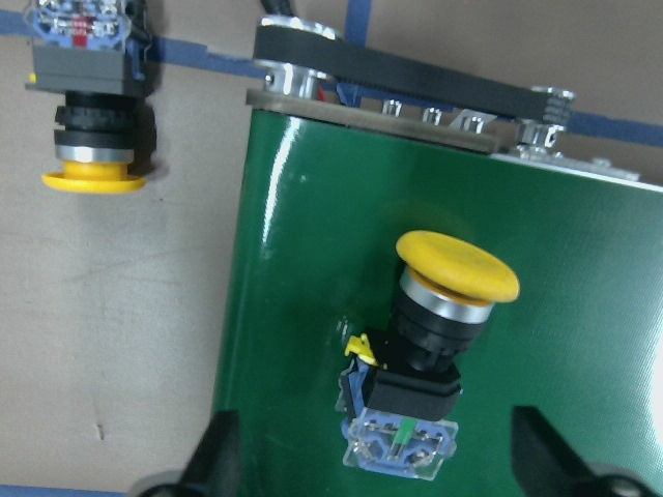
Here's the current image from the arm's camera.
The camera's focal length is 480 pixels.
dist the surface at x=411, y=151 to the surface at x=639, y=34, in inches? About 5.9 inches
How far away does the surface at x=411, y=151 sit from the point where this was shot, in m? About 0.155 meters
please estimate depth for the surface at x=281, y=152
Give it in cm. About 15.2 centimeters
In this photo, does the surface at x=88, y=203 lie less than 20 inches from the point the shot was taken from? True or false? True
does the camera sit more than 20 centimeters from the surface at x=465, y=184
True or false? False
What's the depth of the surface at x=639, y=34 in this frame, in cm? About 22.1 centimeters
